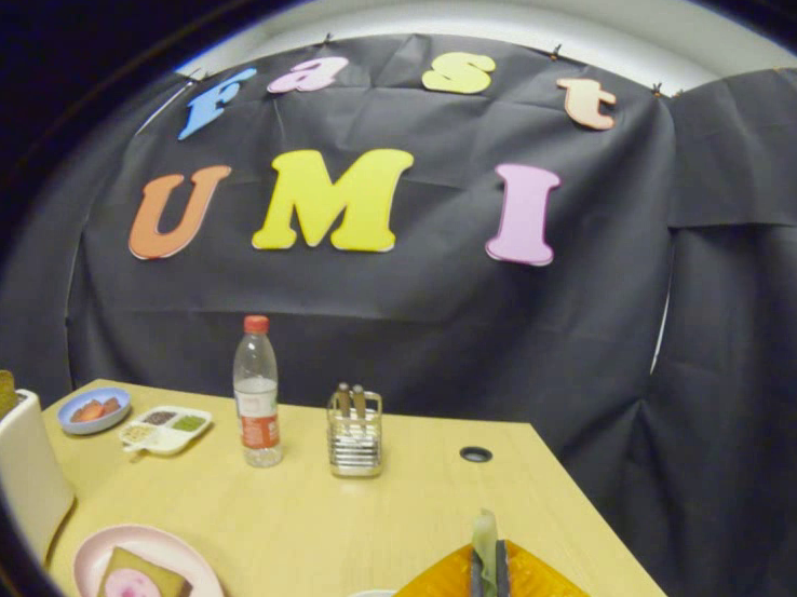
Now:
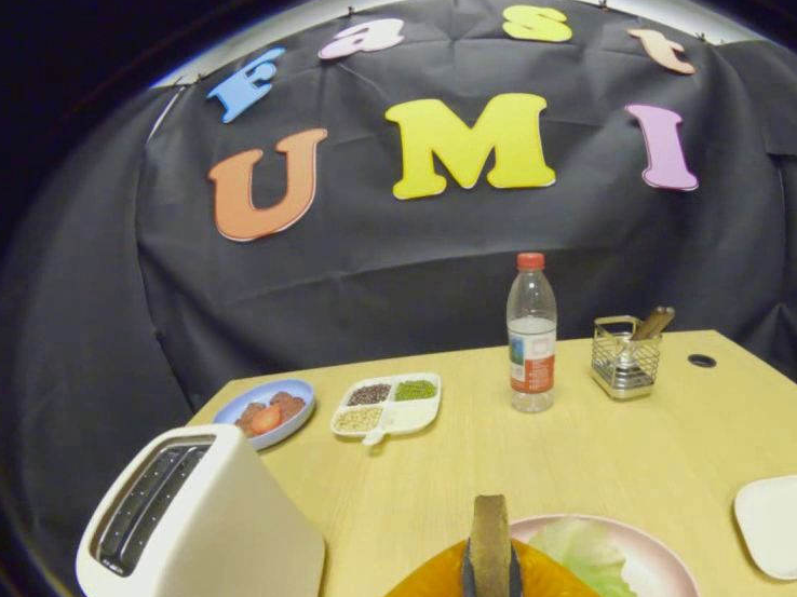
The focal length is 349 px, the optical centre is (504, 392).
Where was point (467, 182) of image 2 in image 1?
[312, 240]
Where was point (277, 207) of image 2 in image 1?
[170, 234]
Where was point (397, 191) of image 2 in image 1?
[255, 240]
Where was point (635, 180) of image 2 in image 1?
[477, 251]
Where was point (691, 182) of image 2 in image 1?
[544, 256]
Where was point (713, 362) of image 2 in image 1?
[488, 457]
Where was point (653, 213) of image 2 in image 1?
[492, 288]
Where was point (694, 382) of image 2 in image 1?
[442, 474]
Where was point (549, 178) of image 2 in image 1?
[387, 243]
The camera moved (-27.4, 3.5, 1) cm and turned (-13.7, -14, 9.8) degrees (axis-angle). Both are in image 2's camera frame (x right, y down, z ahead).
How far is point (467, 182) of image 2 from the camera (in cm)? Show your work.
Same point in image 1: (312, 240)
Lens distortion: too large to triangulate
Depth: about 60.2 cm
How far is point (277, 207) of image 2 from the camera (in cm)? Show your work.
Same point in image 1: (170, 234)
Lens distortion: too large to triangulate
Depth: about 53.0 cm
